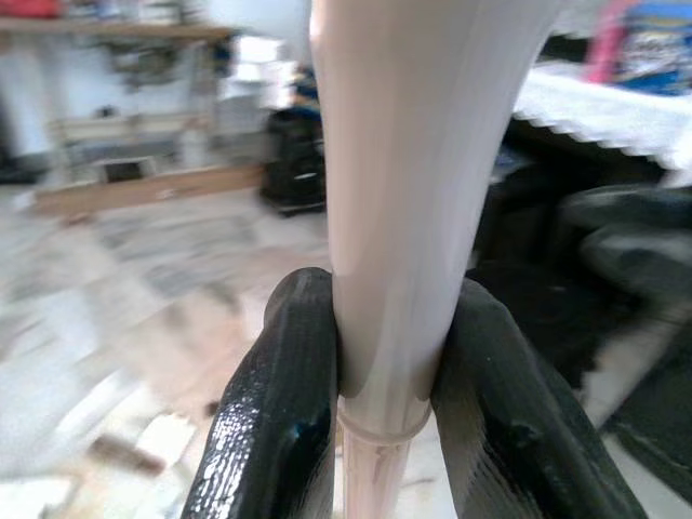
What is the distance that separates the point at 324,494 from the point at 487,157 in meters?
0.06

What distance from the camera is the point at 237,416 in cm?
6.0

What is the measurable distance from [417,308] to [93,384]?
1256 mm

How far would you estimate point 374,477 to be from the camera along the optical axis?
0.12 m

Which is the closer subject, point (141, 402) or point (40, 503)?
point (40, 503)

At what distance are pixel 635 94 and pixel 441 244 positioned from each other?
3.875ft

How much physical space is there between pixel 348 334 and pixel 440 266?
0.02 metres

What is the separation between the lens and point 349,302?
7.3cm

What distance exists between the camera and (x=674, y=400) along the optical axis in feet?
2.67

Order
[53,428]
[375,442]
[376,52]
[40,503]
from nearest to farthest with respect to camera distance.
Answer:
[376,52], [375,442], [40,503], [53,428]

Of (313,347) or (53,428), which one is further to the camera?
(53,428)

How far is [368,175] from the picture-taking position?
6.0cm

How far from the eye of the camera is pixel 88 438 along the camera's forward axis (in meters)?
0.97

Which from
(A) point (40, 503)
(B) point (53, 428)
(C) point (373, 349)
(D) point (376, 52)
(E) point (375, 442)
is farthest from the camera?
(B) point (53, 428)

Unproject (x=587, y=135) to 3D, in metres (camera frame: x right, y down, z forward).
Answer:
(0.586, -0.311, 1.063)

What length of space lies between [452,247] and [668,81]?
4.049 ft

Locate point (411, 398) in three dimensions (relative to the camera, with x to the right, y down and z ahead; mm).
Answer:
(12, 27, 86)

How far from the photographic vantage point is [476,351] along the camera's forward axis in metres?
0.07

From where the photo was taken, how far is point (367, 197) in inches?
2.42

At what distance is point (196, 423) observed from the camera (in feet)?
3.38

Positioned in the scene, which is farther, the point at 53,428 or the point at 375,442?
the point at 53,428

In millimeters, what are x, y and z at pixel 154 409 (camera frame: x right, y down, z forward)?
(-477, 359, 1049)

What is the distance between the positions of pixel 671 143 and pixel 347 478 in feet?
3.62
